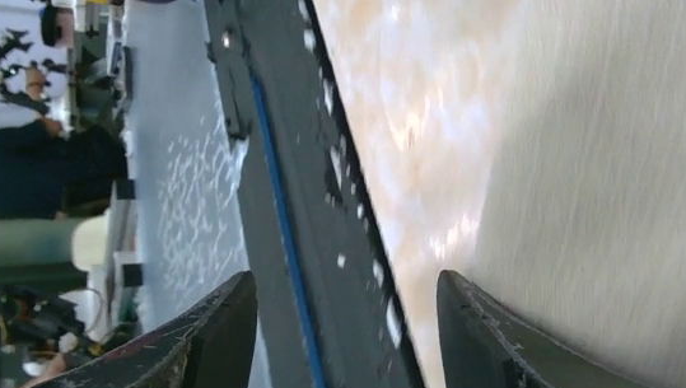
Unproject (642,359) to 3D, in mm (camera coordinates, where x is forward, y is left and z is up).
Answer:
(101, -57, -31)

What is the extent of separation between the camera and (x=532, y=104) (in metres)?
0.126

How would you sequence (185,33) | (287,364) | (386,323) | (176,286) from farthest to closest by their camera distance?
1. (176,286)
2. (185,33)
3. (287,364)
4. (386,323)

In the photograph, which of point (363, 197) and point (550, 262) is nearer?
point (550, 262)

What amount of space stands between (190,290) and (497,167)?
346mm

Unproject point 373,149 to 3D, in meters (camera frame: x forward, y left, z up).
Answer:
(0.193, -0.011, 0.015)

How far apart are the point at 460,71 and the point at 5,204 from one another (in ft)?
9.782

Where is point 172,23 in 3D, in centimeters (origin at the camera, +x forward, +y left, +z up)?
(49.4, 15.0, 15.0)

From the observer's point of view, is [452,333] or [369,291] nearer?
[452,333]

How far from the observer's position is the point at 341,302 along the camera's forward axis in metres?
0.212

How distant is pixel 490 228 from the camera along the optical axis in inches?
5.47

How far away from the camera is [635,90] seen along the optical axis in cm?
10.2

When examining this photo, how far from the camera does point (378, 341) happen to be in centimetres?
18.8

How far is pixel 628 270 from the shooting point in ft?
0.340

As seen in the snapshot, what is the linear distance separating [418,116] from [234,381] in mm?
93

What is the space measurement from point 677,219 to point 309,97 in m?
0.166

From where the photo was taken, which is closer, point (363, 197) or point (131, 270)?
point (363, 197)

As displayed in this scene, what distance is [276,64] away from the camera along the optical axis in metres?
0.270

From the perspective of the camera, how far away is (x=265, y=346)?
0.277 metres

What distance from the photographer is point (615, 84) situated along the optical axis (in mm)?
106

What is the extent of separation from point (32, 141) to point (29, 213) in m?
0.350

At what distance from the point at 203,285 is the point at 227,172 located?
0.100 m

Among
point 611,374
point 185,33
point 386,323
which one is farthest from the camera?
point 185,33
